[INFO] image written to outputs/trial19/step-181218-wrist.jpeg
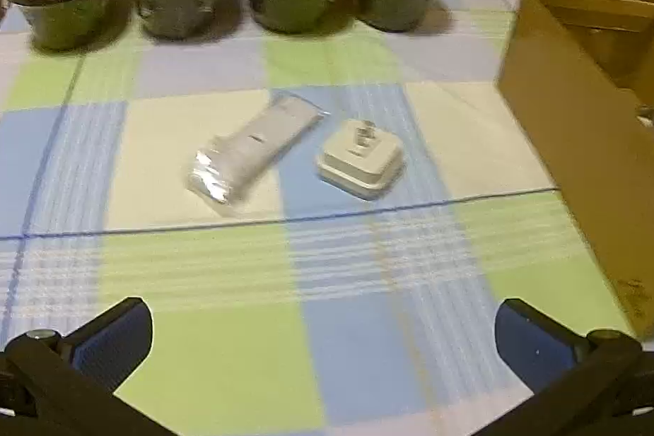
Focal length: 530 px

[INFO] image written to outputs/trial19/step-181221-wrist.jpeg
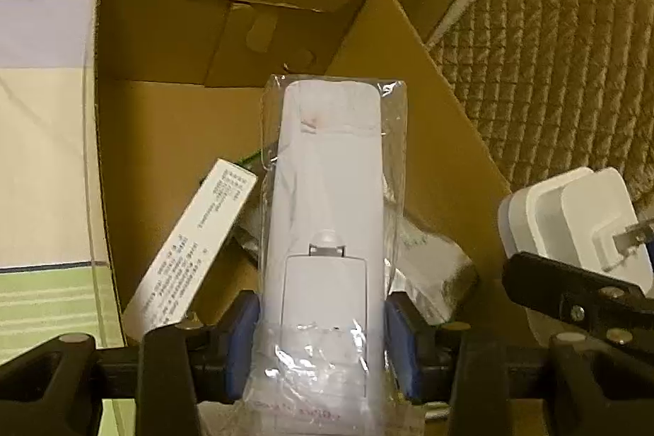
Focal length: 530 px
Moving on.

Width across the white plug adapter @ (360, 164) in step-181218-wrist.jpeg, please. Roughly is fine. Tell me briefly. To grasp the white plug adapter @ (360, 164) in step-181218-wrist.jpeg, the gripper must open about 68 millimetres.
